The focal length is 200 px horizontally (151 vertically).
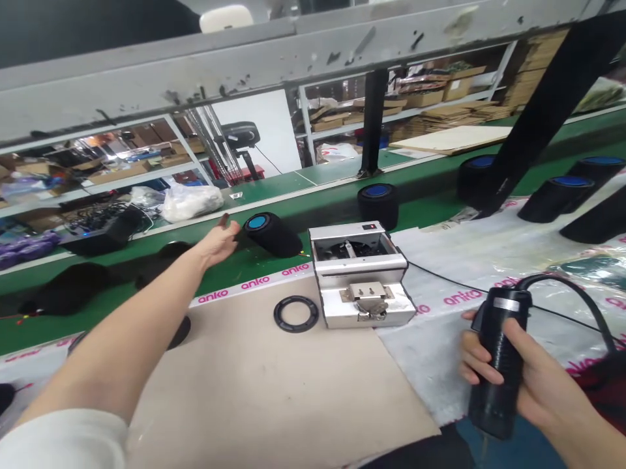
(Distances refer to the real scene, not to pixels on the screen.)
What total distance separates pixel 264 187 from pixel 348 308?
1043 millimetres

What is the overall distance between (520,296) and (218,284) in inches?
23.32

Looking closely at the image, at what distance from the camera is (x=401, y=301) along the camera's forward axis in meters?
0.308

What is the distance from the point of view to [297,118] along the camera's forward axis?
182.0 centimetres

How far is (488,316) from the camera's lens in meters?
0.291

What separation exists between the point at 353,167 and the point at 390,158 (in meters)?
0.193

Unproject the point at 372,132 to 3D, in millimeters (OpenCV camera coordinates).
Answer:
(194, -446, 693)

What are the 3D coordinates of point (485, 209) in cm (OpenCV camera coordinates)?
(38.9, -7.5, 51.3)

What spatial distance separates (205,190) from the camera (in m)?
0.755

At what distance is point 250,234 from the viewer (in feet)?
1.385

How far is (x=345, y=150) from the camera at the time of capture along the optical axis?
2003mm

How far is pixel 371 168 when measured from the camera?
0.813 metres

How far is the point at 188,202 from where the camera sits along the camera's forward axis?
716mm

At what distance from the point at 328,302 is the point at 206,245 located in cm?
24.7

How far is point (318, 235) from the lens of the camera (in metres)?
0.356

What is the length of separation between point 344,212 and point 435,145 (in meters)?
0.727

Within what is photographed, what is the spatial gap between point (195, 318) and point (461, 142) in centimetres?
125.4

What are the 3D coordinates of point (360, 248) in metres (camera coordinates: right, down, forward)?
(0.084, 0.033, 0.388)
